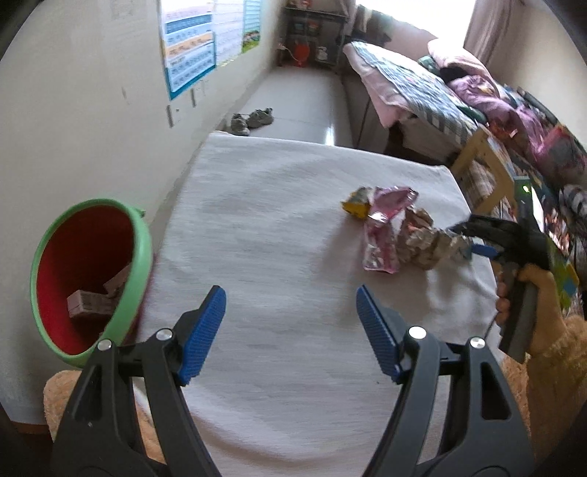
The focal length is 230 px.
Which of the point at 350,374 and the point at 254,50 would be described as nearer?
the point at 350,374

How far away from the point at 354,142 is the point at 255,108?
2.308 ft

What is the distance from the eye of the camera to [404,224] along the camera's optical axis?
11.38 inches

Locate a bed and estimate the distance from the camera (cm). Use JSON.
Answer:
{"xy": [415, 88], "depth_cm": 65.6}

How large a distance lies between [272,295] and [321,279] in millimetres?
60

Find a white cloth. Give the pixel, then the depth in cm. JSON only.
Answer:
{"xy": [279, 228], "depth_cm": 28.8}

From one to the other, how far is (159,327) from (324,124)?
4.480ft

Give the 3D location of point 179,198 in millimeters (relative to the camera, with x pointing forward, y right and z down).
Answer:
(294, -163, -47)

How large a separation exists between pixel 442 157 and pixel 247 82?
4.340 feet

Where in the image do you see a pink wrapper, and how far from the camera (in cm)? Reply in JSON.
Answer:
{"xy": [385, 235], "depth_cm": 27.9}

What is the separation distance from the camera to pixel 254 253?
26.4 cm

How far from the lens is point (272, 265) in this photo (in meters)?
0.259

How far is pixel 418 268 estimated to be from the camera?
27.8 centimetres

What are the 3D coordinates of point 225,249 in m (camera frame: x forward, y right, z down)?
(0.262, -0.081, 0.022)

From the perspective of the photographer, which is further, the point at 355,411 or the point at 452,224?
the point at 452,224

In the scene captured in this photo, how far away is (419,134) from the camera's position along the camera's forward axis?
1.965 ft

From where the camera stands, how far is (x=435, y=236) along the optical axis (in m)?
0.233

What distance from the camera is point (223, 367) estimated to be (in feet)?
0.616

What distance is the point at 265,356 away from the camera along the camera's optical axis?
0.659ft
